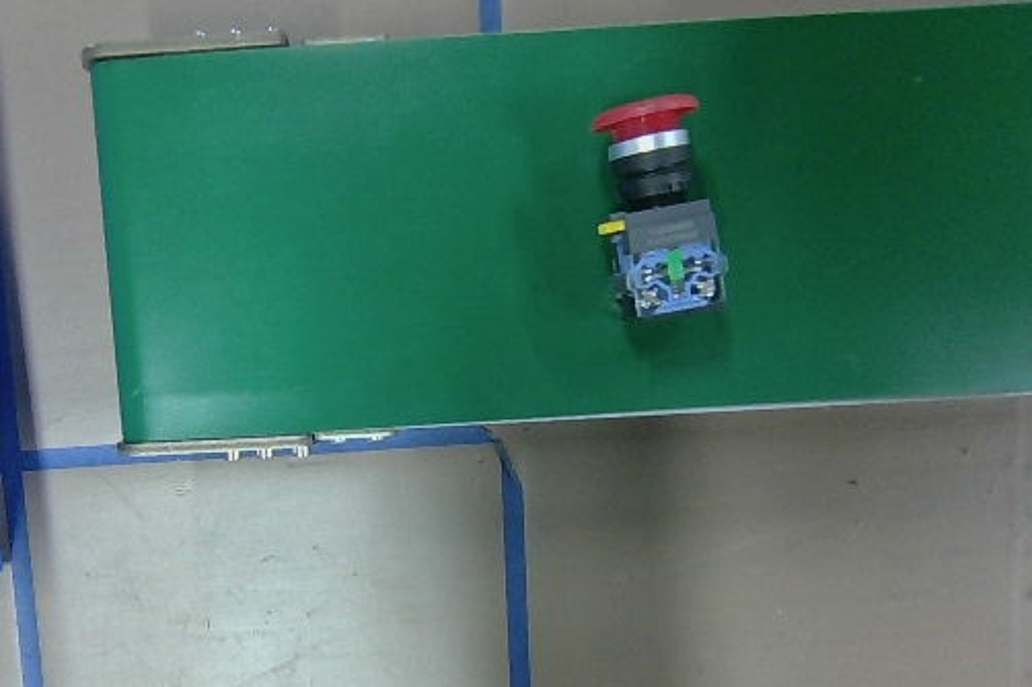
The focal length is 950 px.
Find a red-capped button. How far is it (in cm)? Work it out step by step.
Pixel: (648, 116)
Edges: (595, 129), (697, 105)
Span in pixels = sqrt((697 - 595)^2 + (129 - 105)^2) = 105 px
True span: about 3.8 cm
Depth = focal length * true span / span in pixels = 950 * 3.8 / 105 = 34.4 cm
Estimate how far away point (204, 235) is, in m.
0.379
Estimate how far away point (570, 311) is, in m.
0.380
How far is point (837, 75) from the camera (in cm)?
36.9
